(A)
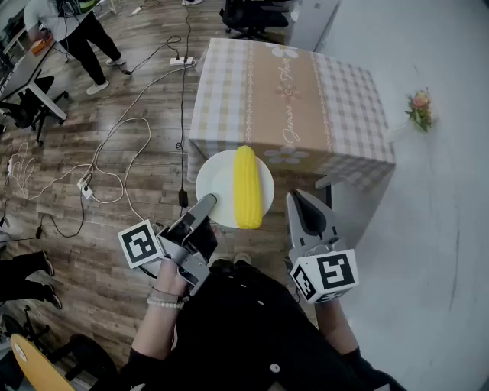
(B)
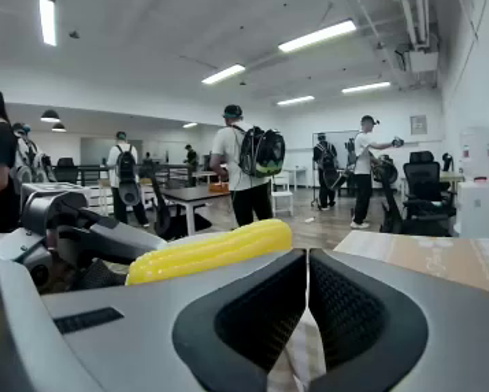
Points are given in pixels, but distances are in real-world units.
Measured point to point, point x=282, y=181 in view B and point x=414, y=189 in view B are 2.6 meters apart.
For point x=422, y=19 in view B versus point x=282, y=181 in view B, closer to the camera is point x=422, y=19 in view B.
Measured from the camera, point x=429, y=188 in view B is 1.9 meters away.
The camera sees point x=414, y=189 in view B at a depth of 2.0 meters.
